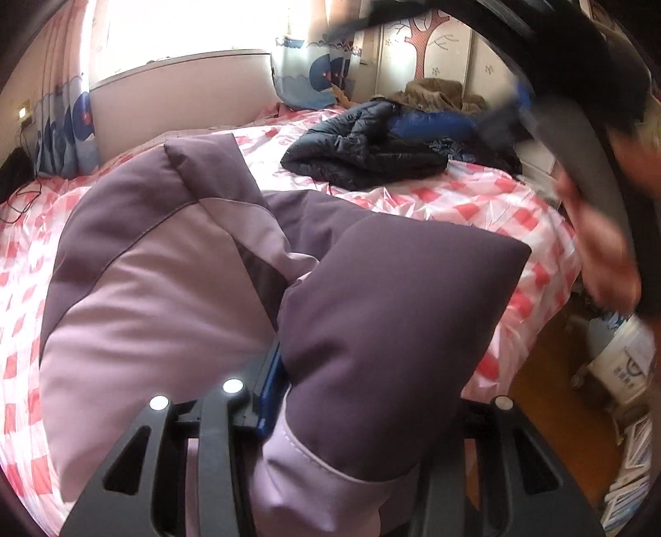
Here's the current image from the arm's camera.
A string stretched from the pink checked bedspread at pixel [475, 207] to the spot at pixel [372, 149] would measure 27.4 centimetres.
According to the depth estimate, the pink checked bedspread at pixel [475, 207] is 47.8 centimetres from the camera.
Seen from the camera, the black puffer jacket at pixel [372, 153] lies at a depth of 54.4 centimetres.
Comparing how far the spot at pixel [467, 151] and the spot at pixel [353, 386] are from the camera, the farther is the spot at pixel [467, 151].
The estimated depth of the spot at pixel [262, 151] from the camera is 71.9 centimetres.
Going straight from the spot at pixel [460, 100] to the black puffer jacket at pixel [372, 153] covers 83.6 centimetres.
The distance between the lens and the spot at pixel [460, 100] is 88.8 centimetres.
